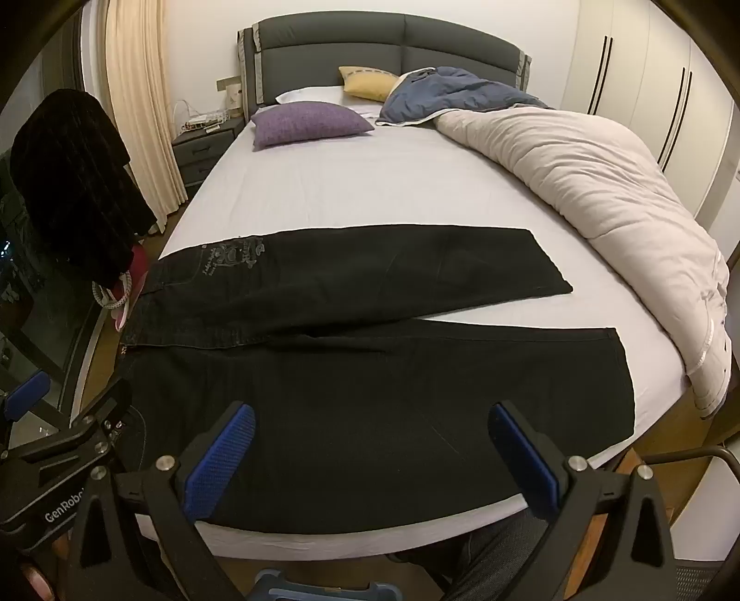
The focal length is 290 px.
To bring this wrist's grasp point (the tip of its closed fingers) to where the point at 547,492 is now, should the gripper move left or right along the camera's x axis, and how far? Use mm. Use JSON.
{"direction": "right", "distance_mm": 54}

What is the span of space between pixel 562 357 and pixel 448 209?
15.09 inches

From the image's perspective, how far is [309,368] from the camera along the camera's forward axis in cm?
32.7

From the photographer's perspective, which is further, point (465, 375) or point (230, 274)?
point (230, 274)

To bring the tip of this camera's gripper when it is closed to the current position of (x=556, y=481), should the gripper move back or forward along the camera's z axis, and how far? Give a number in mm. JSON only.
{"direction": "back", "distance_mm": 71}

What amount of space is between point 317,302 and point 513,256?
0.36 meters

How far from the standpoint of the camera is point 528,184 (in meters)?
0.66

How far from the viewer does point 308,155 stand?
742mm

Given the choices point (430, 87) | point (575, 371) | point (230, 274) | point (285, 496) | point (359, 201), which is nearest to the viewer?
point (285, 496)

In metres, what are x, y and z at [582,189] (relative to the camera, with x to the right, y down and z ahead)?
(0.535, -0.305, 0.498)

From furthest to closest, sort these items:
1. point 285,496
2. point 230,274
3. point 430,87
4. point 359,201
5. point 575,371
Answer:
1. point 430,87
2. point 359,201
3. point 230,274
4. point 575,371
5. point 285,496

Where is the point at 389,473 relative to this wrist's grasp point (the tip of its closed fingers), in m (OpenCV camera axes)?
(0.023, 0.120, 0.118)

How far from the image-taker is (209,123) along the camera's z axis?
4.176 feet

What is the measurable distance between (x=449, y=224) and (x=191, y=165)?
170.6cm

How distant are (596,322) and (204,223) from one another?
793mm

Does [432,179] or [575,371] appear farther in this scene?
[432,179]

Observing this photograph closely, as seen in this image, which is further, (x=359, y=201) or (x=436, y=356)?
(x=359, y=201)

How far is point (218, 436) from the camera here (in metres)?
0.08

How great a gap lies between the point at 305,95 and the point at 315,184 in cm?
100.3

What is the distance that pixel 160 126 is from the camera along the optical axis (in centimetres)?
103.1

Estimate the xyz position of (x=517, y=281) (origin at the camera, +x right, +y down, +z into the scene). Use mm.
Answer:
(259, -55, 432)

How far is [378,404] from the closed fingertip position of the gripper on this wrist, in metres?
0.18

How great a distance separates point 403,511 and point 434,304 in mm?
270

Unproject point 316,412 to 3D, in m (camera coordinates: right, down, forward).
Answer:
(-0.052, 0.107, 0.291)

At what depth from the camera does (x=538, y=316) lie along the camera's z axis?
1.266 ft

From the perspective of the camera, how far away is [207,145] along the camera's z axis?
4.291 feet

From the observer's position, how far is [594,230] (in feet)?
1.67
